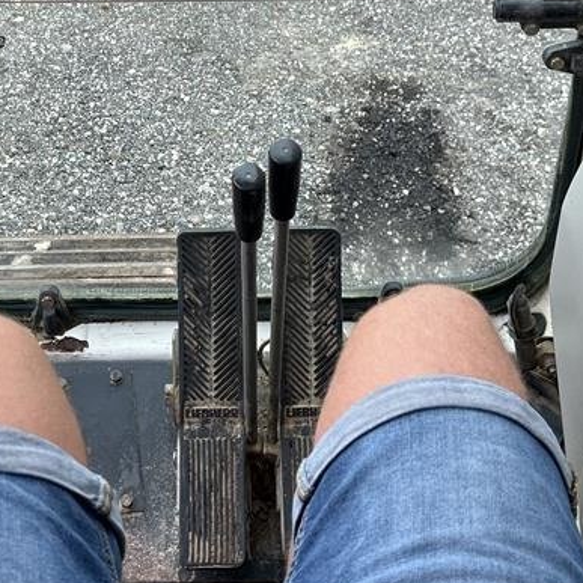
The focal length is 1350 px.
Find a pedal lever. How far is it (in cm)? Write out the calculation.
Location: (211, 402)
Endpoints: (205, 229), (214, 567)
Apparent size = sqrt((214 - 205)^2 + (567 - 229)^2) = 338 px
Real size ≈ 31.4 cm
Distance from the camera = focal length * real size / apparent size = 1350 * 31.4 / 338 = 125.4 cm
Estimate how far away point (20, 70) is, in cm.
173.2
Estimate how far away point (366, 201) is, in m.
1.593
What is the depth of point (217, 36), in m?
1.765
